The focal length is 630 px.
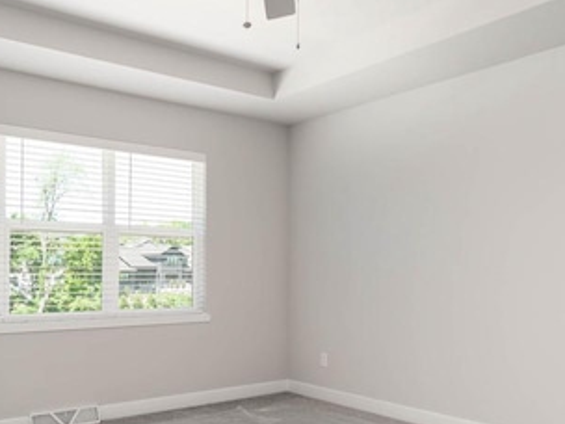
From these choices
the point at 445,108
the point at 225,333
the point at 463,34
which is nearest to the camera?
the point at 463,34

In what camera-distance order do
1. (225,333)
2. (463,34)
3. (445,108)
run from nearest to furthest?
(463,34), (445,108), (225,333)

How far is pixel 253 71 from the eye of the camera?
194 inches

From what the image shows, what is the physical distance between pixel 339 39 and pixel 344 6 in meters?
0.59

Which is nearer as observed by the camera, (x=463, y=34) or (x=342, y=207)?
(x=463, y=34)

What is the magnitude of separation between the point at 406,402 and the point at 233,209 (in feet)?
6.94

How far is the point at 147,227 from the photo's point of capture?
16.3ft

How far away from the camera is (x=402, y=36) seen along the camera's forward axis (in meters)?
4.00

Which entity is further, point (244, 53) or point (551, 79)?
point (244, 53)

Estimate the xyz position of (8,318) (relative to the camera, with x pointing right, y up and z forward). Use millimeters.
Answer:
(-1856, -724, 4212)

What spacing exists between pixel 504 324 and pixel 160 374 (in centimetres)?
258

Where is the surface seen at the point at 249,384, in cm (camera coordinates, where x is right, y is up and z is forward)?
(-29, -149, 542)

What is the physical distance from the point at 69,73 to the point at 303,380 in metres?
3.19

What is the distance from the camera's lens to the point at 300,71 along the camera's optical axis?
4788 millimetres

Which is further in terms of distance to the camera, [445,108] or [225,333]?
[225,333]

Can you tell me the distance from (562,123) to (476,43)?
705mm

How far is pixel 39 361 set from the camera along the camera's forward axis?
14.1ft

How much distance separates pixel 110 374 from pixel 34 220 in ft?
4.14

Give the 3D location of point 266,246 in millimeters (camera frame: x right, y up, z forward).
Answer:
(-146, -312, 5649)

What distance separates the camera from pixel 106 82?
4564 millimetres

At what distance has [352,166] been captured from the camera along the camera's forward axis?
204 inches

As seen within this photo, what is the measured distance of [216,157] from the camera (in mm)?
5359

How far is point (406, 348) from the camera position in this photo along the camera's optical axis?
468cm
